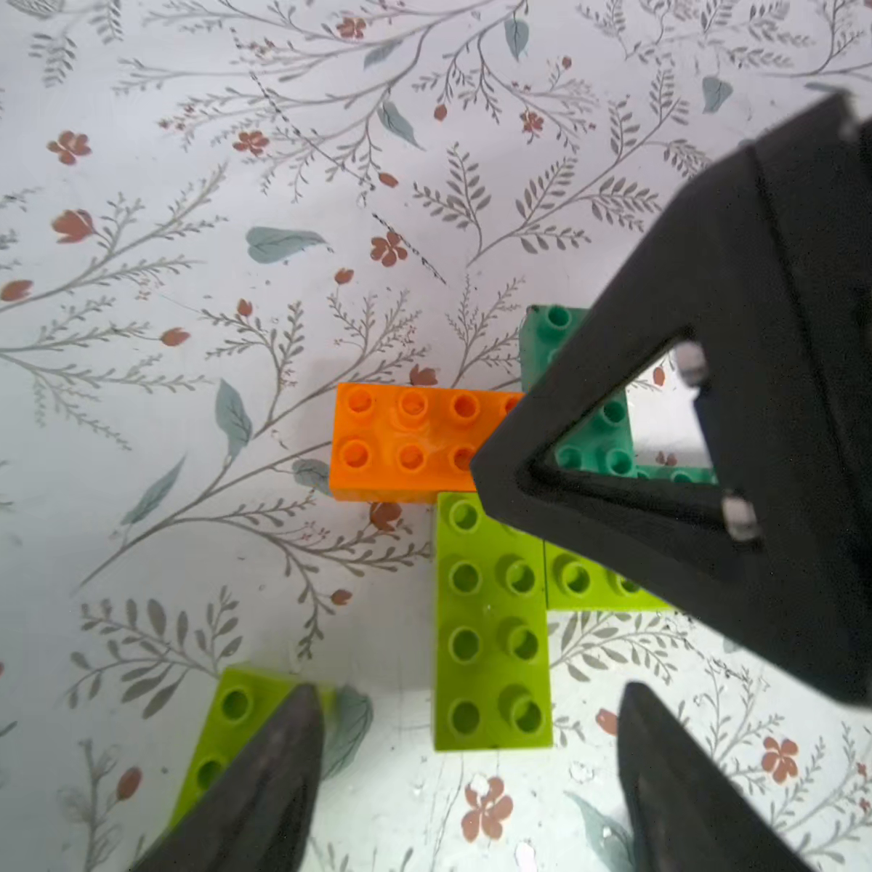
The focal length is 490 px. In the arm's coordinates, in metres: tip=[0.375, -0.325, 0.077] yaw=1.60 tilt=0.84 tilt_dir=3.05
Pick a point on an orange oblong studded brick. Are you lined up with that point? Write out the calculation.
Orange oblong studded brick: at (410, 441)
Where the gripper would land, going straight down: (458, 686)
Gap right in the picture ≈ -0.016 m
Gap up in the picture ≈ 0.064 m
Picture right, in the arm's axes = (cos(yaw), sin(yaw)) = (cos(1.60), sin(1.60)) = (-0.029, 1.000)
Picture up, in the arm's axes = (-sin(yaw), cos(yaw)) = (-1.000, -0.029)
Move = gap right × picture right + gap up × picture up = -0.016 × (-0.029, 1.000) + 0.064 × (-1.000, -0.029) = (-0.064, -0.018) m
New position = tip + move = (0.375, -0.325) + (-0.064, -0.018) = (0.311, -0.343) m
Length of the move = √((-0.064)² + (-0.018)²) = 0.066 m
Lined up (within 0.02 m)? 0.066 ≥ 0.02, so no
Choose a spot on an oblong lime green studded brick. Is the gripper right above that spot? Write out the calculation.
Oblong lime green studded brick: at (491, 627)
Where the gripper would land, going straight down: (458, 686)
Gap right in the picture ≈ 0.008 m
Gap up in the picture ≈ 0.014 m
Picture right, in the arm's axes = (cos(yaw), sin(yaw)) = (cos(1.60), sin(1.60)) = (-0.029, 1.000)
Picture up, in the arm's axes = (-sin(yaw), cos(yaw)) = (-1.000, -0.029)
Move = gap right × picture right + gap up × picture up = 0.008 × (-0.029, 1.000) + 0.014 × (-1.000, -0.029) = (-0.014, 0.008) m
New position = tip + move = (0.375, -0.325) + (-0.014, 0.008) = (0.361, -0.317) m
Length of the move = √((-0.014)² + 0.008²) = 0.016 m
Lined up (within 0.02 m)? 0.016 < 0.02, so yes
